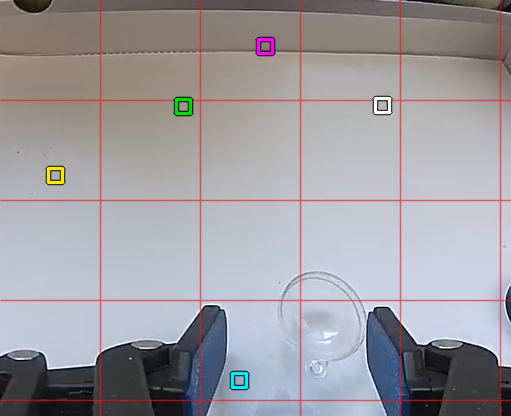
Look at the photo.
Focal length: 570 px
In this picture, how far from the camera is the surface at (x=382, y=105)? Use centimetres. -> Close to 26.2 cm.
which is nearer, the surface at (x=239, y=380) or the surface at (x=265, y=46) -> Going with the surface at (x=239, y=380).
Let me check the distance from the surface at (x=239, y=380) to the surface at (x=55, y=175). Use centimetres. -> Estimated: 11.0 cm.
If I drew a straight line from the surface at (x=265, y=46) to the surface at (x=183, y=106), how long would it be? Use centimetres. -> It's about 5.8 cm.
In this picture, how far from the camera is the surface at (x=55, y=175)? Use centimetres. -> Estimated at 21.8 cm.
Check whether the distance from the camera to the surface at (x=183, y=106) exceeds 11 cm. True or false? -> True
